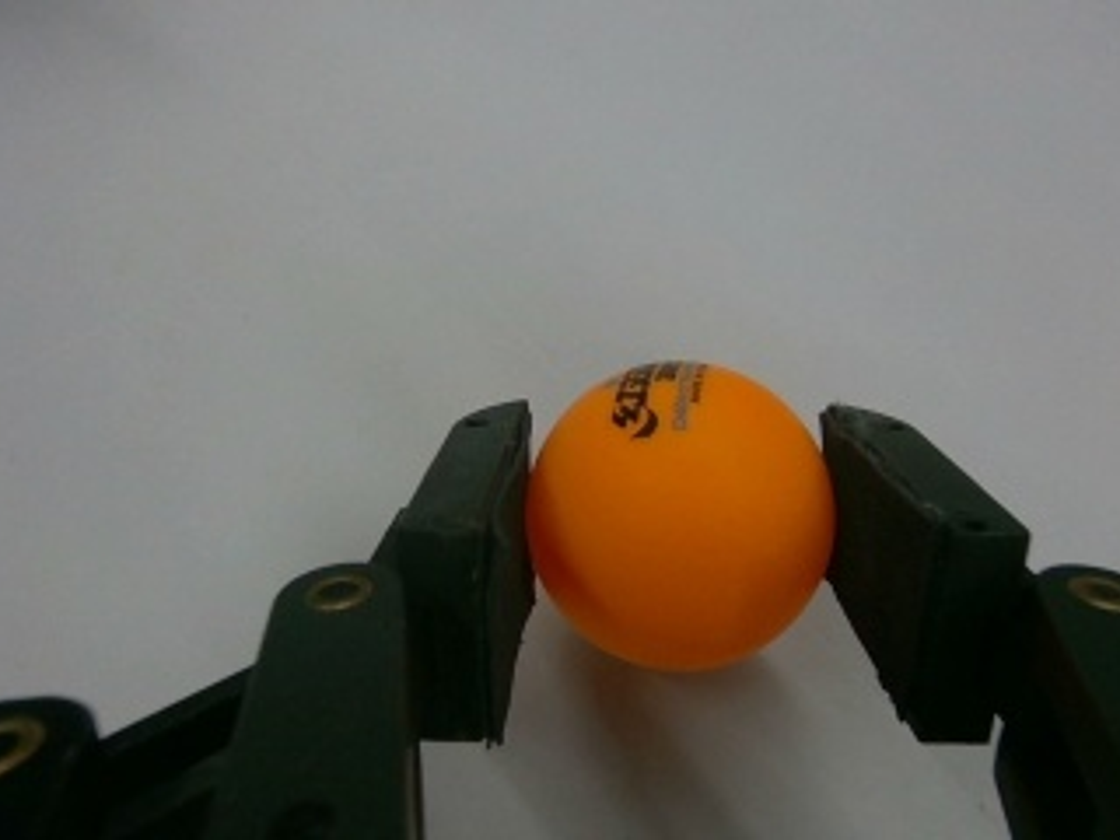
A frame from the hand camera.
how wide would u say the orange ball at (680, 488) is
A rough figure will do.

The width across the orange ball at (680, 488) works out to 31 mm.

